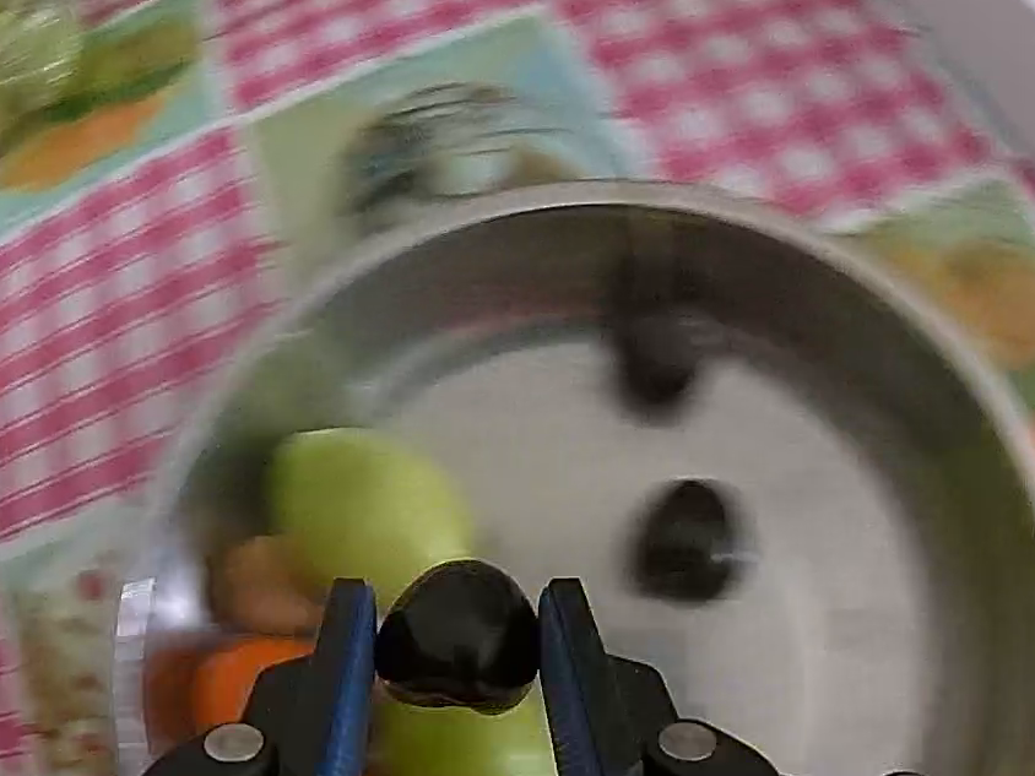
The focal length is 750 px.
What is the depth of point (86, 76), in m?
0.284
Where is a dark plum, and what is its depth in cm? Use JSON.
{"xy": [455, 634], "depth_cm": 10.9}
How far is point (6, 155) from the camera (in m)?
0.276
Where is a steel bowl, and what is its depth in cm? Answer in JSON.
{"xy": [1004, 426], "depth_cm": 13.8}
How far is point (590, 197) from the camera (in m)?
0.177
